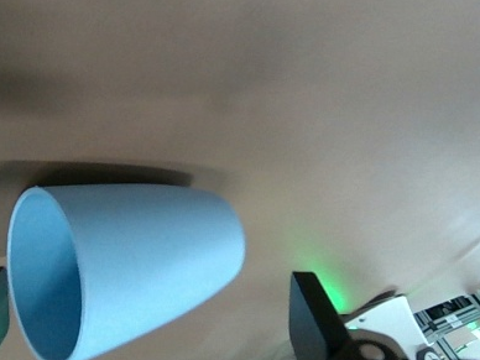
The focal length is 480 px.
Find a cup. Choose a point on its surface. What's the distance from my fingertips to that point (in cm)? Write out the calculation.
Where the fingertips would meet: at (149, 297), depth: about 16.4 cm
Cup: at (120, 271), depth: about 18.4 cm
Ahead = object depth - fingertip depth = 18.4 - 16.4 = 2.0 cm
Right of the fingertips: about -1.2 cm
Down from the fingertips: about -0.3 cm
Straight-line distance = sqrt(ahead^2 + right^2 + down^2) = sqrt(2.0^2 + (-1.2)^2 + (-0.3)^2) = 2.4 cm
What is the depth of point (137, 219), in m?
0.201
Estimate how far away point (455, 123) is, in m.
0.379
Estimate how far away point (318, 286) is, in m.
0.138
